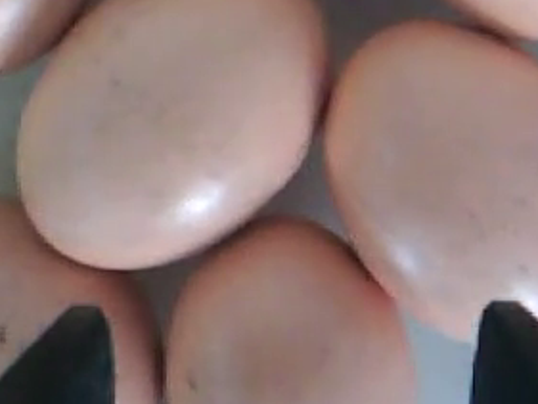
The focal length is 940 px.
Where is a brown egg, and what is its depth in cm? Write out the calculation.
Location: (291, 389)
Opposite edges: (167, 384), (414, 384)
Size in pixels = 414 - 167 = 247 px
Real size ~ 4.1 cm
Distance = focal length * real size / size in pixels = 940 * 4.1 / 247 = 15.6 cm
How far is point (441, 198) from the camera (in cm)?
13.8
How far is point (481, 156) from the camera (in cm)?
13.8
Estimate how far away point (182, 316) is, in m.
0.157
